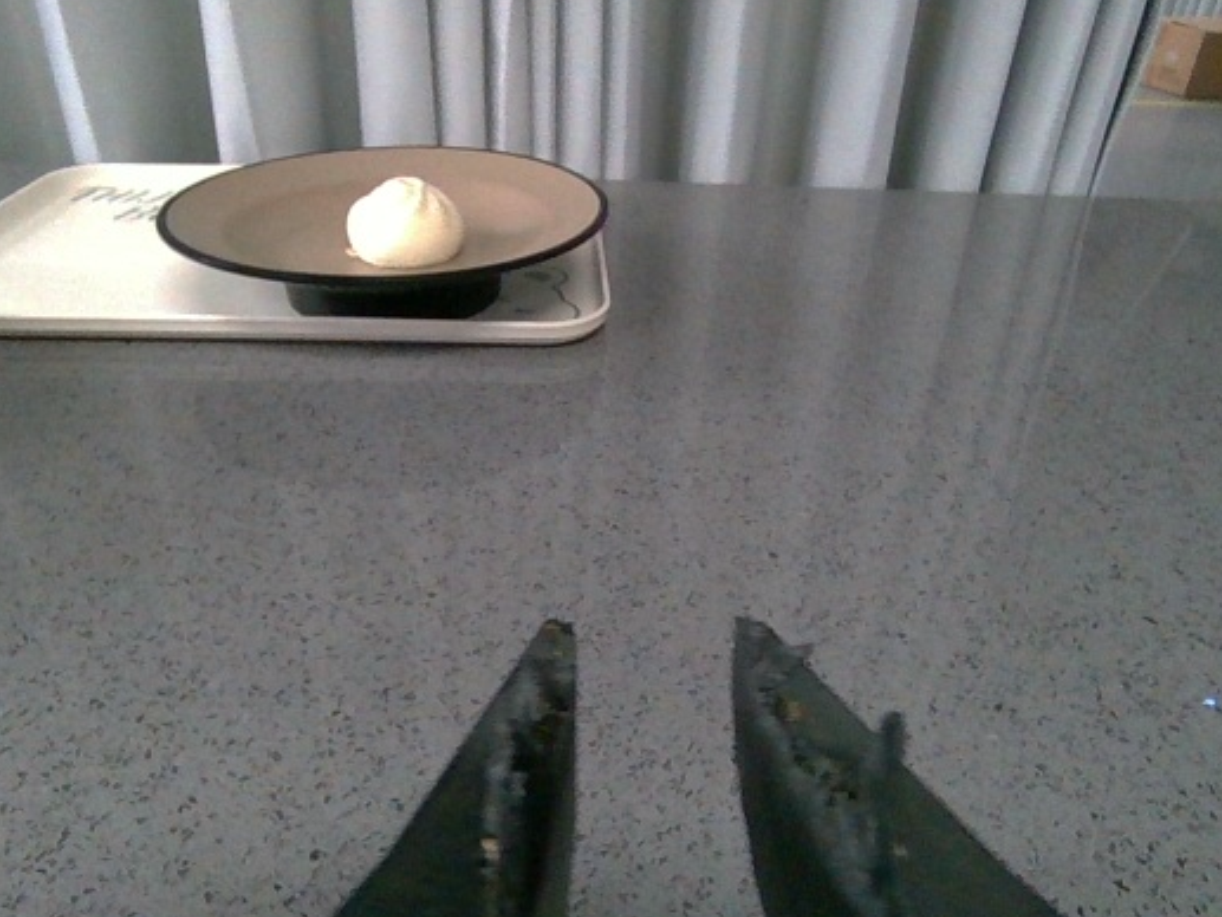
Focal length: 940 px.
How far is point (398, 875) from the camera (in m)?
0.064
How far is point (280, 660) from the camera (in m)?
0.272
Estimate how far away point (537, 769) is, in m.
0.074
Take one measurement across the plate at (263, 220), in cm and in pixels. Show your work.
Real size: about 20.6 cm
Edges: (159, 231), (599, 231)
Size in the image = 599 - 159 = 440 px
